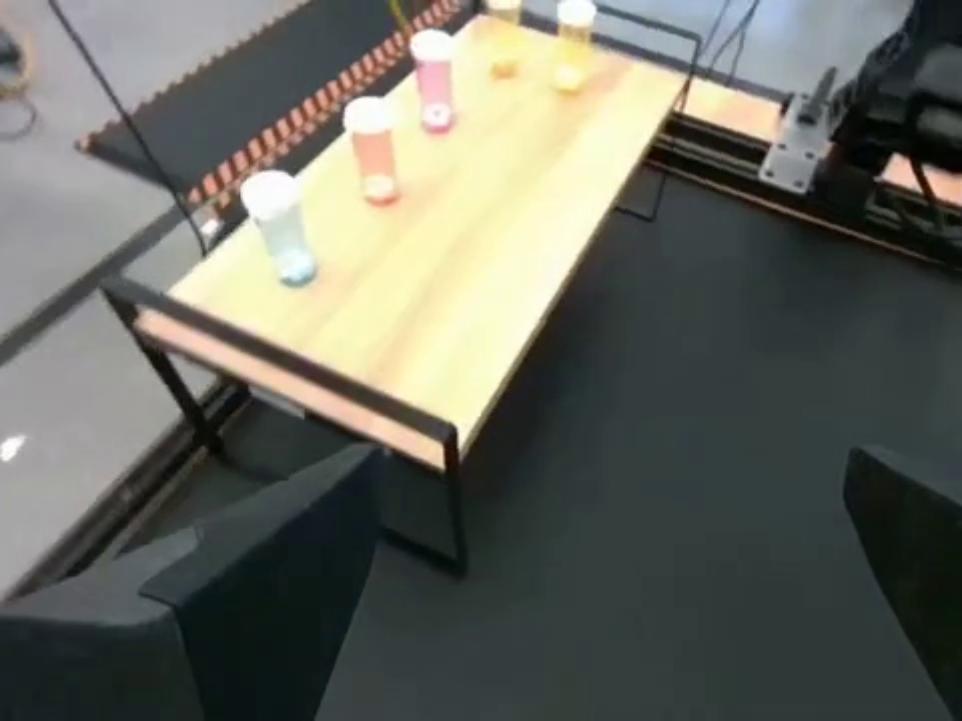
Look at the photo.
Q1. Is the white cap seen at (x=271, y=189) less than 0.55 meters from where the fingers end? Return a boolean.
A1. True

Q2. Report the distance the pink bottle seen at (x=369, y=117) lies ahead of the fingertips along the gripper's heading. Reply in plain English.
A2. 0.303 meters in the pointing direction.

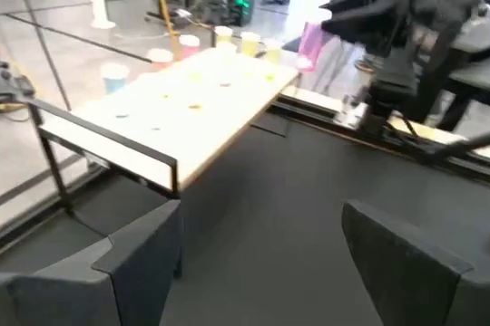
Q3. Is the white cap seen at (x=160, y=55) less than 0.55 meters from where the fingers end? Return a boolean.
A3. True

